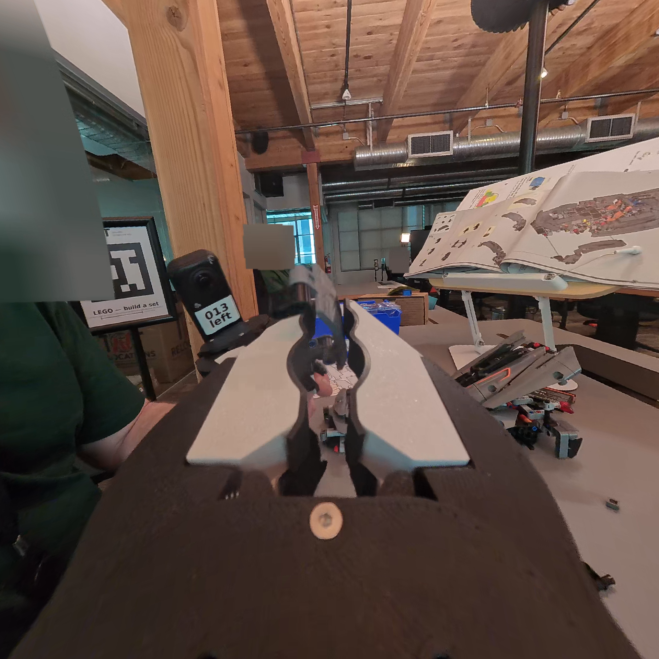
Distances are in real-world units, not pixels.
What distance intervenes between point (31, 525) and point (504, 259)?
65.9cm

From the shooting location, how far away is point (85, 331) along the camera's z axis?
359 mm

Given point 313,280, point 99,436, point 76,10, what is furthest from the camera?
point 76,10

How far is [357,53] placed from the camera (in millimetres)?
3248

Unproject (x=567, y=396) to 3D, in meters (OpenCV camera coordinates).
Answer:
(0.338, 0.095, 0.392)

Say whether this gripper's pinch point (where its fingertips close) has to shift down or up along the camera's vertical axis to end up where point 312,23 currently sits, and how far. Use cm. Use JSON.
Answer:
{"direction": "up", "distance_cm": 308.6}

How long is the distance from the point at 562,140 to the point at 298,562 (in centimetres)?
624.5

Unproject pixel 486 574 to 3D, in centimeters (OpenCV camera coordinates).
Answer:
(2.5, 3.8, 4.3)

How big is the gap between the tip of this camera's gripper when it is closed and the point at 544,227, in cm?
46.6

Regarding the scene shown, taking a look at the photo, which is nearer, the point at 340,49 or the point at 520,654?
the point at 520,654

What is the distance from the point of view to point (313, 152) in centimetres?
492.2

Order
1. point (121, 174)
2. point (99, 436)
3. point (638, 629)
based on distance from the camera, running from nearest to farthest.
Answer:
1. point (638, 629)
2. point (99, 436)
3. point (121, 174)

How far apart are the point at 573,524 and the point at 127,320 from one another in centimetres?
101.2

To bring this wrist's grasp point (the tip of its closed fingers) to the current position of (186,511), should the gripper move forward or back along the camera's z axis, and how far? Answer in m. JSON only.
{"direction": "back", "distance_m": 0.099}

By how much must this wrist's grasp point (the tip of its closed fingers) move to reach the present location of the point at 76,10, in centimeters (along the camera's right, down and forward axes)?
(-169.2, -211.7, 169.5)

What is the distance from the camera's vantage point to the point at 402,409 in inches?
2.97

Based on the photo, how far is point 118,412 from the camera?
37.6cm

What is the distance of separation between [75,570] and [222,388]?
4.3 cm

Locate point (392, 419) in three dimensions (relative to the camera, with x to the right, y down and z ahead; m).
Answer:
(0.016, 0.024, 0.073)

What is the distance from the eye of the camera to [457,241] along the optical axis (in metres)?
0.605

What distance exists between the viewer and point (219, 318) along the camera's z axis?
0.925 ft

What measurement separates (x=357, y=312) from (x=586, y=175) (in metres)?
0.569

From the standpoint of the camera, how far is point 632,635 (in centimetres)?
15.8

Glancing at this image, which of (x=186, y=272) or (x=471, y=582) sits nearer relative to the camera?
(x=471, y=582)

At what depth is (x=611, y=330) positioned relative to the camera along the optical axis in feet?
6.837

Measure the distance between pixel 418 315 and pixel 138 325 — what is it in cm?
98.0
